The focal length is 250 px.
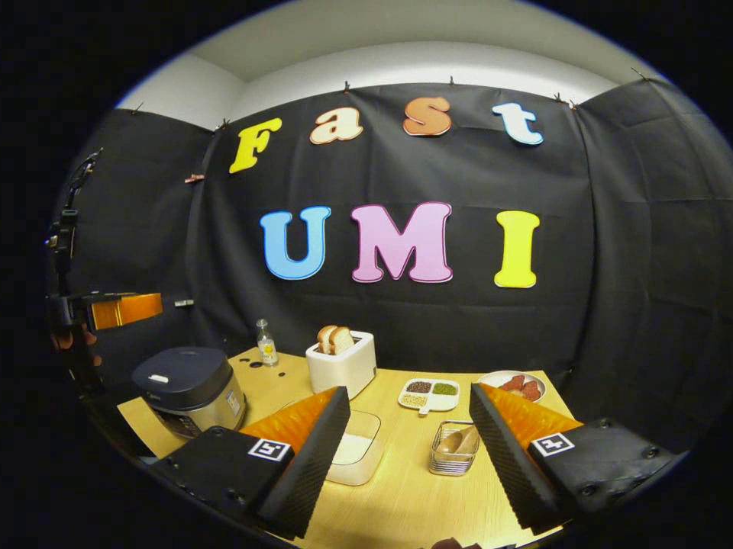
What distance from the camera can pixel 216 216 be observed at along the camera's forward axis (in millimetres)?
1064

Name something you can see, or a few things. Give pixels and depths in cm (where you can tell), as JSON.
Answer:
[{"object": "white toaster", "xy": [341, 362], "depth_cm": 58.5}, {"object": "small white button", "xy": [159, 379]}, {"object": "small bottle", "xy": [266, 347], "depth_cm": 80.9}, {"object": "plate", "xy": [512, 383], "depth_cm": 53.4}, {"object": "wire chopstick holder", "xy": [453, 457]}, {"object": "clear rice container", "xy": [359, 455]}]

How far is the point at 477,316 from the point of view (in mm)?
812

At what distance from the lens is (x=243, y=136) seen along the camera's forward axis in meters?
1.027

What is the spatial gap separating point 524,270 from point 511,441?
34.86 inches

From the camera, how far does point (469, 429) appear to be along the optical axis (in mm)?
304

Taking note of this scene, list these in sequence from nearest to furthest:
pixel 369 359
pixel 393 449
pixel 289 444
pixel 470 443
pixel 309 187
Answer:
pixel 289 444 < pixel 470 443 < pixel 393 449 < pixel 369 359 < pixel 309 187

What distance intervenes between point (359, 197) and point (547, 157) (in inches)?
32.74

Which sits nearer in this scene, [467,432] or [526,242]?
[467,432]

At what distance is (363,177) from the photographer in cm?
87.8

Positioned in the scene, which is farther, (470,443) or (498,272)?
(498,272)

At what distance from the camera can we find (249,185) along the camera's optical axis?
1.016 m

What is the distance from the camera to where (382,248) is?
2.824 feet

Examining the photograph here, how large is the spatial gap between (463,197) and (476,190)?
0.065 meters

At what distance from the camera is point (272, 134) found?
3.206ft

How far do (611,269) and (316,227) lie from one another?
1.188 m

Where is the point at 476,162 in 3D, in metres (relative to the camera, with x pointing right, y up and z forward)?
(0.404, 0.497, 0.783)

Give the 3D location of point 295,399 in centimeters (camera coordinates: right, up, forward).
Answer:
(-22.4, -40.4, 60.8)
